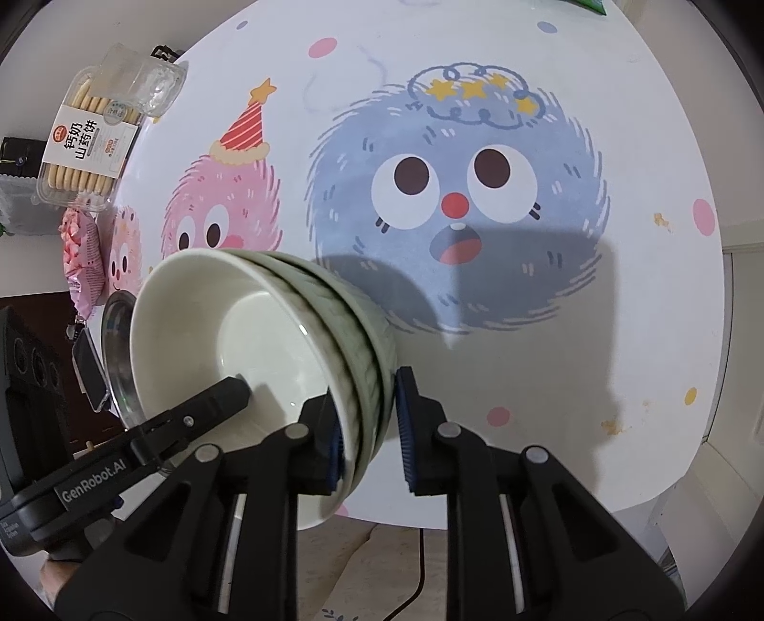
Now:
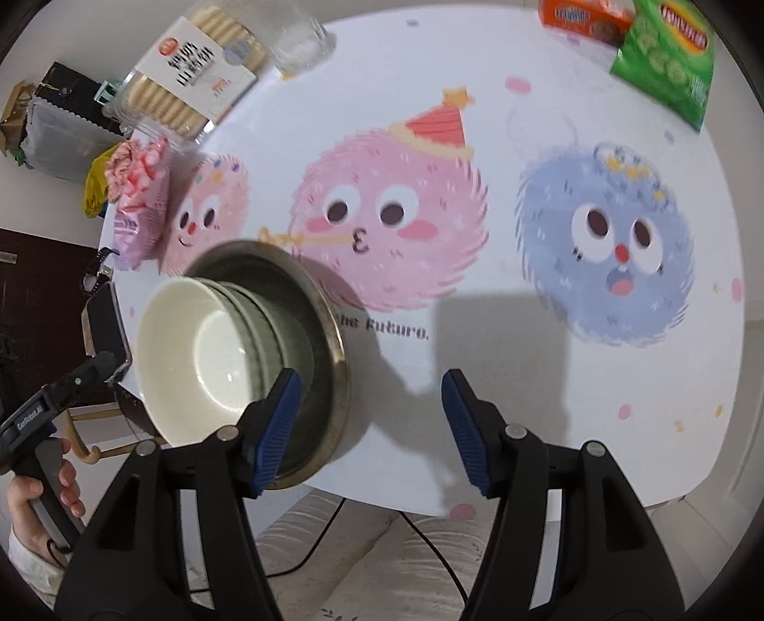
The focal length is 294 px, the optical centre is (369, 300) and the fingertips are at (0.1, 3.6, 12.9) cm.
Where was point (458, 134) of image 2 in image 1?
[257, 134]
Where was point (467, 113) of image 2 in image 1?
[268, 106]
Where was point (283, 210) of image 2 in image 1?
[158, 249]
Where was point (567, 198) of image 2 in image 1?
[367, 157]
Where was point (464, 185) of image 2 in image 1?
[260, 186]
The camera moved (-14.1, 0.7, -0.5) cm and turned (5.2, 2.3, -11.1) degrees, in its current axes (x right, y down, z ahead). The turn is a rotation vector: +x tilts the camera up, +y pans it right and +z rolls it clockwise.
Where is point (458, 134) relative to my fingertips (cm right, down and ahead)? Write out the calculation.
In image 1: (257, 134)
Lens distortion: too large to triangulate
Depth ≈ 20.3 cm
Right of the camera ≈ 7.2 cm
Down from the camera ≈ -13.4 cm
Offset = (right, down, depth) - fingertips = (7.2, -13.4, 20.3) - (0.1, 3.6, 12.9) = (7.1, -17.0, 7.4) cm
Would the fingertips close on that exact spot? no
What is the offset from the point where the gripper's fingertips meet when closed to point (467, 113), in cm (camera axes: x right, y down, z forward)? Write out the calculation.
In image 1: (268, 106)
Lens distortion: too large to triangulate
Depth ≈ 20.1 cm
Right of the camera ≈ 8.2 cm
Down from the camera ≈ -15.6 cm
Offset = (right, down, depth) - fingertips = (8.2, -15.6, 20.1) - (0.1, 3.6, 12.9) = (8.1, -19.2, 7.2) cm
Would the fingertips close on that exact spot? no
